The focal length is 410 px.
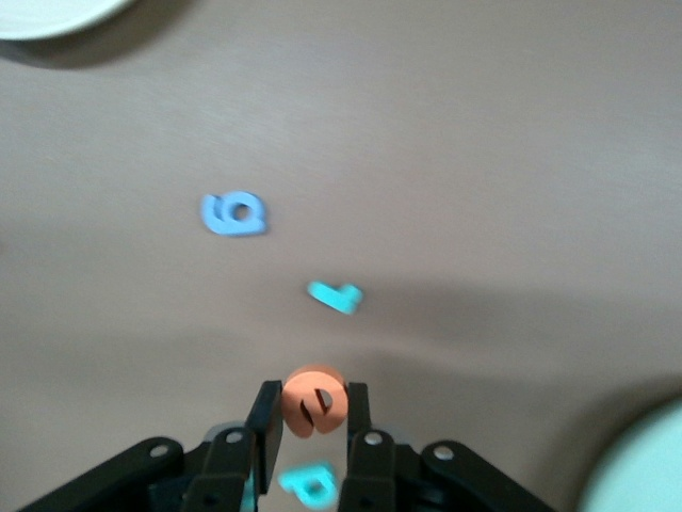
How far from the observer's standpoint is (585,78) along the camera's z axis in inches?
9.00

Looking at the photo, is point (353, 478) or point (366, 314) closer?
point (353, 478)

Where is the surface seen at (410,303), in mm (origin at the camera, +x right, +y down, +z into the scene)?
(40, 27, 244)

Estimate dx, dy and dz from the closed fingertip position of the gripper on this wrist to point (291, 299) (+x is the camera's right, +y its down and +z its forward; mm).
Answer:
(-20, -35, 80)

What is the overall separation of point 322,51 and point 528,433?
25.7 centimetres

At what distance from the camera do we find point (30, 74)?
22.9cm

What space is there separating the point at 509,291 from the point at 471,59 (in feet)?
0.44

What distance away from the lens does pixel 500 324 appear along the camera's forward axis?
0.806 feet

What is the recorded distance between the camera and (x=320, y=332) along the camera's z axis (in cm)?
24.7

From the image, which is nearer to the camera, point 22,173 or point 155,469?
point 155,469

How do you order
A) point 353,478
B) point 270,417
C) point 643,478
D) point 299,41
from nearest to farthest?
point 353,478, point 270,417, point 299,41, point 643,478

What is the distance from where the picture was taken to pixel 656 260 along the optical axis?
0.24 m

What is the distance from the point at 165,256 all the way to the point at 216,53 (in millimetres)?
118

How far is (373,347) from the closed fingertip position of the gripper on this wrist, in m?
0.09

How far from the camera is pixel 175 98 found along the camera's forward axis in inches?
9.08

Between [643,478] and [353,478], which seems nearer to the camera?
[353,478]

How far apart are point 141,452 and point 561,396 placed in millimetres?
236

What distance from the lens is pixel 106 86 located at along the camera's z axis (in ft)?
0.75

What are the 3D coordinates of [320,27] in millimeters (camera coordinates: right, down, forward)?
(-13, -127, 226)

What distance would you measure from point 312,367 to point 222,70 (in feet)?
0.57

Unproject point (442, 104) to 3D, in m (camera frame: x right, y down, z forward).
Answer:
(0.056, -0.086, 0.231)

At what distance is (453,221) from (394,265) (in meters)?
0.04

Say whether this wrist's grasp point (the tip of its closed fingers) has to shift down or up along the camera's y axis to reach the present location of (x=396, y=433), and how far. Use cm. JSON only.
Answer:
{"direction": "down", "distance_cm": 4.4}

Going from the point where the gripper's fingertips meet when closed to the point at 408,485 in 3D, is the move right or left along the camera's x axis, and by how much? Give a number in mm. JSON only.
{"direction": "right", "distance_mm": 28}

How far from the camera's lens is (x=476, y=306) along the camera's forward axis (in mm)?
244

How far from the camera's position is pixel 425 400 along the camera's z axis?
0.25 m

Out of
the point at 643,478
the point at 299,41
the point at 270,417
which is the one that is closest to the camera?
the point at 270,417
